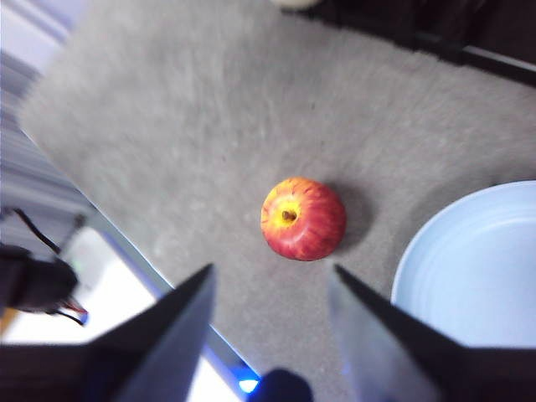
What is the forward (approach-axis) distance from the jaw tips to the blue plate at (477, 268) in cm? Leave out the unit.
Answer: 14.3
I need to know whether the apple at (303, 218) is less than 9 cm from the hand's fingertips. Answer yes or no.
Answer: no
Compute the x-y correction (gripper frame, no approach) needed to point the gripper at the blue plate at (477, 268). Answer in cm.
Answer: 16.0 right / 8.6 down
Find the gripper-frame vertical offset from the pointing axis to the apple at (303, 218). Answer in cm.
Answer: 5.3 down
